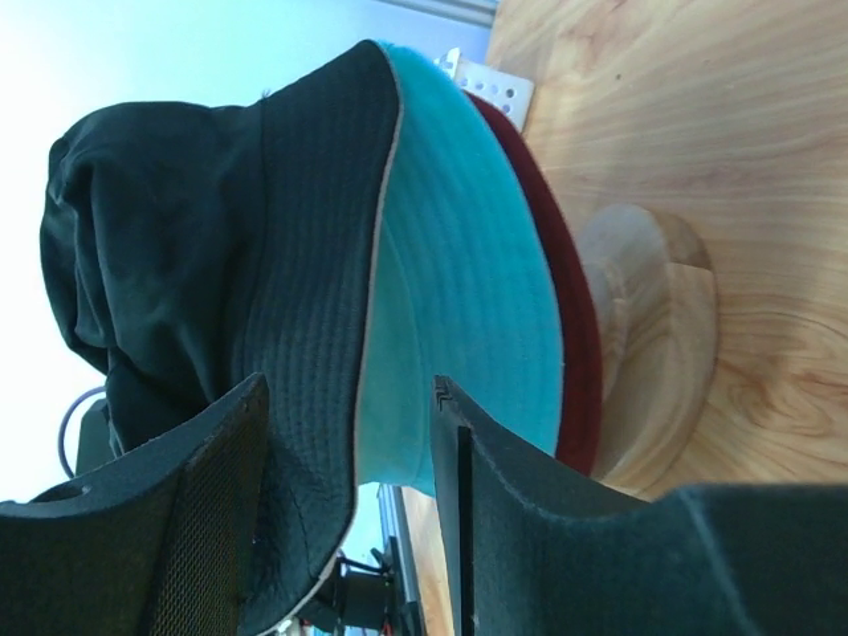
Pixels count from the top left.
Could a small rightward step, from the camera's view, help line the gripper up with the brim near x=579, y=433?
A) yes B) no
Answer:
A)
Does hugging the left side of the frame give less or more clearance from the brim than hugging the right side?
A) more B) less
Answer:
A)
